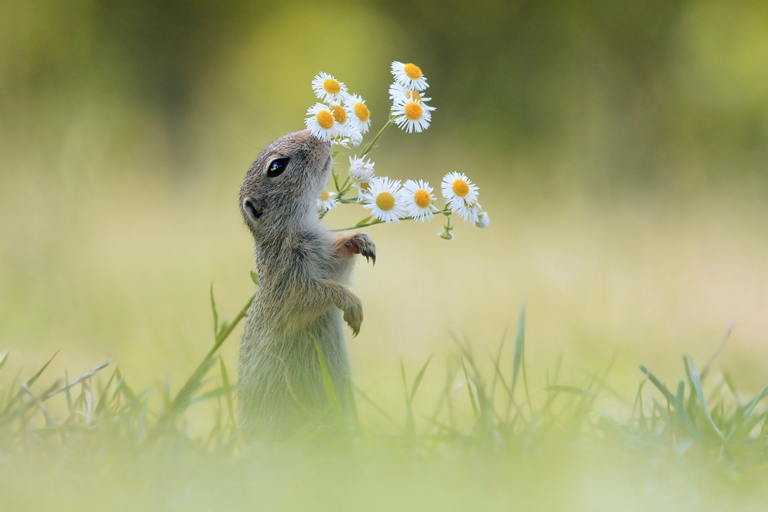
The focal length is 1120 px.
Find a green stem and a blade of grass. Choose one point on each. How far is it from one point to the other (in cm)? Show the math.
Green stem: at (377, 221), depth ≈ 56.0 cm
Blade of grass: at (702, 398), depth ≈ 52.9 cm
Gap across the image ≈ 17.5 cm
Depth gap = 56.0 - 52.9 = 3.1 cm
Straight-line distance = √(gap across the image² + depth gap²) = √(17.5² + 3.1²) = 17.8 cm
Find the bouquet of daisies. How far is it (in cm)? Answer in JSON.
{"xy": [361, 174], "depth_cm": 57.3}
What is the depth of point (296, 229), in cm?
61.1
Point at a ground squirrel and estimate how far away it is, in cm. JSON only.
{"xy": [293, 292], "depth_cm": 58.5}
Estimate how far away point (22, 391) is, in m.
0.544
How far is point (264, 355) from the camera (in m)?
0.594
